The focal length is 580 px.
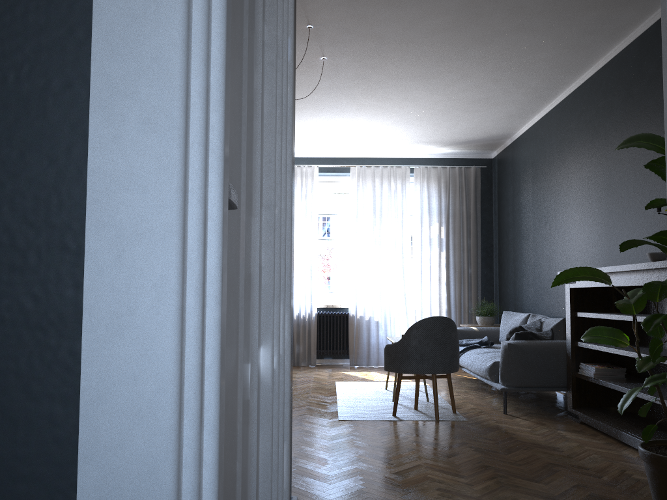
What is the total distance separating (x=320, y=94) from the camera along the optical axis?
5.86 metres

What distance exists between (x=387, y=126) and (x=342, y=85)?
1.46m

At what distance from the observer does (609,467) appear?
3.28 metres

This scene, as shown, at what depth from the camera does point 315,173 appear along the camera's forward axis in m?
8.06

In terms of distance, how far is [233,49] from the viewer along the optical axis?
1.13m

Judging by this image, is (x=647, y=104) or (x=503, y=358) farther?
(x=503, y=358)

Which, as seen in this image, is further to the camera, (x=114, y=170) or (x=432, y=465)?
(x=432, y=465)

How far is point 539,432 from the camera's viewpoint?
411 cm

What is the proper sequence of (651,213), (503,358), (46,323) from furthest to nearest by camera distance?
1. (503,358)
2. (651,213)
3. (46,323)

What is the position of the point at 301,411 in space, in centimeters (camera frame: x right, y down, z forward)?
(-27, 127, 480)

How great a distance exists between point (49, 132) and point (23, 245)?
0.10 m

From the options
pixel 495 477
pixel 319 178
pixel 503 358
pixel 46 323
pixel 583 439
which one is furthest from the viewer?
pixel 319 178

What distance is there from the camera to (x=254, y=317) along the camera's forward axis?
1.34 m

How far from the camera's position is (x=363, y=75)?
5.33 metres

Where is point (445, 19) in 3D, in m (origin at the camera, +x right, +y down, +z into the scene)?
(0.82, -1.76, 4.26)

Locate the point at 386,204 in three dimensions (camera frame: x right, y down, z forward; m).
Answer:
(0.74, -0.76, 8.06)

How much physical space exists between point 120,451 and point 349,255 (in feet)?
24.9

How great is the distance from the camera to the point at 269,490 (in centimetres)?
137

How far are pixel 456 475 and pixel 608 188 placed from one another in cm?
297

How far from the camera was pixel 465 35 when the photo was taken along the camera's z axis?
4.51m

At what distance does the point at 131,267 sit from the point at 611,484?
3192 mm

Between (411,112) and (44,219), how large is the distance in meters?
6.21

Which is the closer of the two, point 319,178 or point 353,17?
point 353,17
